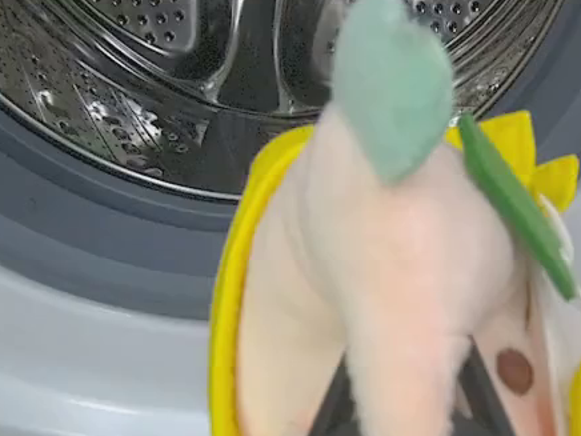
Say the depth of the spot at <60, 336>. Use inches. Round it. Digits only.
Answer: 13
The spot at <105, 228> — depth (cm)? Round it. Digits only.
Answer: 33
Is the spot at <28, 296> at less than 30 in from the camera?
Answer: yep
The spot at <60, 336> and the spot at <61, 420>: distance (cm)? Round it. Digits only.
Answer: 5
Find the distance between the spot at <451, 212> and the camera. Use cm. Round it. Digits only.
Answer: 9
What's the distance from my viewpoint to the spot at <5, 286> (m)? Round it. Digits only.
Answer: 0.32
